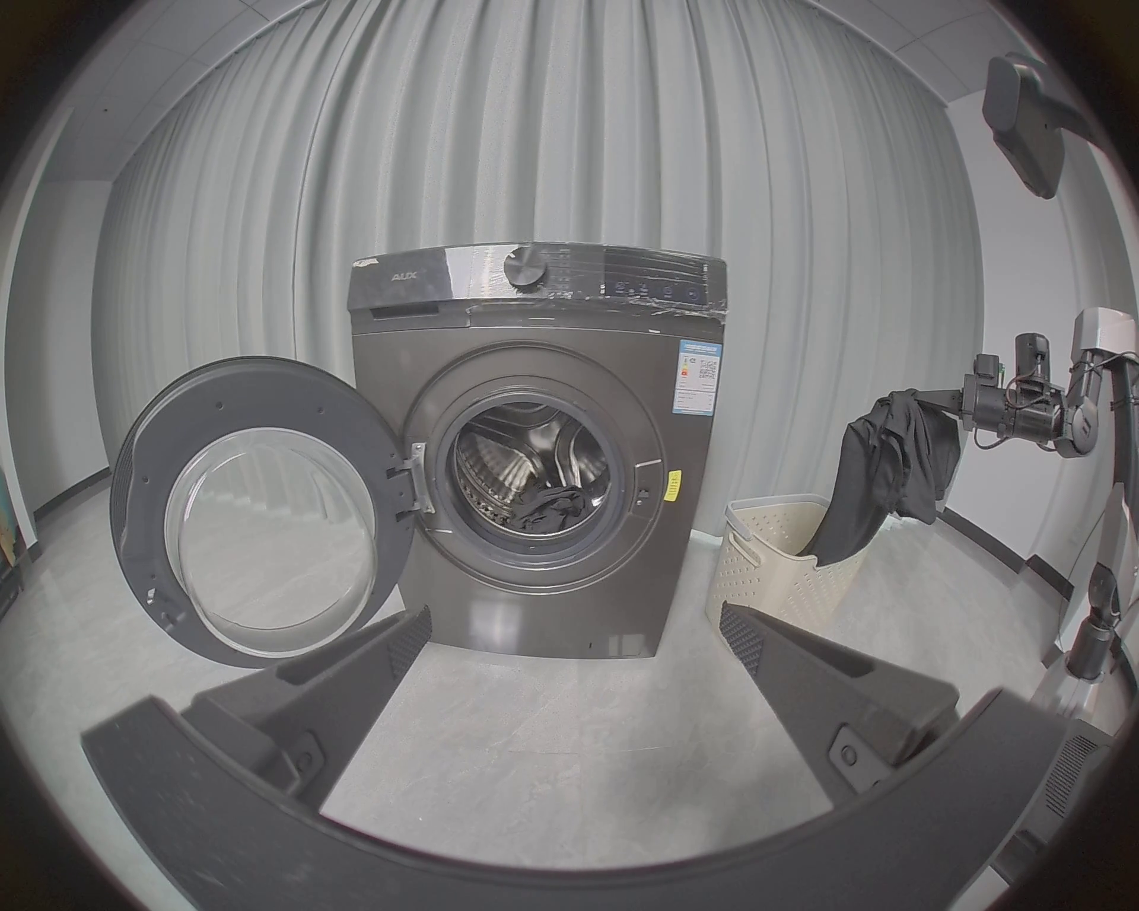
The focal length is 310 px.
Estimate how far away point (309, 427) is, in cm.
32.7
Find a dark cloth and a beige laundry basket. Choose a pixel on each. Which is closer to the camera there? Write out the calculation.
Dark cloth: pixel (543, 510), depth ≈ 67.1 cm
Beige laundry basket: pixel (761, 574), depth ≈ 56.7 cm
Compare the depths: 56.7 < 67.1
Closer: beige laundry basket
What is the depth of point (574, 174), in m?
0.722
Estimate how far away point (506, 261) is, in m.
0.376
